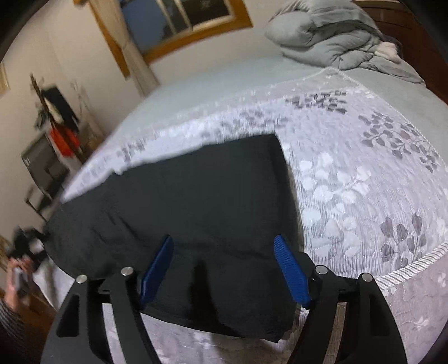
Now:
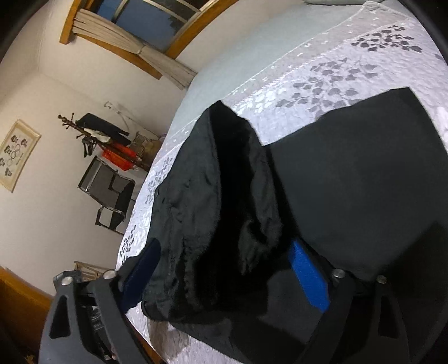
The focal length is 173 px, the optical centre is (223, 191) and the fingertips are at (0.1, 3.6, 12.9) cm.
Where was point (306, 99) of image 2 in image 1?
[222, 136]
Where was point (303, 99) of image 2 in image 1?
[220, 136]
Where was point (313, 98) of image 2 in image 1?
[227, 136]
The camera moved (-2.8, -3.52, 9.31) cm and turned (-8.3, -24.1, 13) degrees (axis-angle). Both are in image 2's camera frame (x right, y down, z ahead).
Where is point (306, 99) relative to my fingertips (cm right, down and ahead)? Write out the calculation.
In image 1: (222, 136)
Lens distortion: too large to triangulate
Depth by eye ≈ 23.6 cm
Right of the camera ≈ 14.1 cm
Down from the camera ≈ -15.6 cm
From the fingertips = (right, down, depth) − fingertips = (14.1, -15.6, 23.6) − (0.1, 3.6, 12.9) = (14.0, -19.2, 10.7) cm
If I closed now, would that point be between the fingertips? no
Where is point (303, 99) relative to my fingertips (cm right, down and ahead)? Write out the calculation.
In image 1: (220, 136)
Lens distortion: too large to triangulate
Depth by eye ≈ 24.2 cm
Right of the camera ≈ 13.8 cm
Down from the camera ≈ -15.8 cm
From the fingertips = (right, down, depth) − fingertips = (13.8, -15.8, 24.2) − (0.1, 3.6, 12.9) = (13.7, -19.4, 11.3) cm
If I closed now, would that point be between the fingertips? no
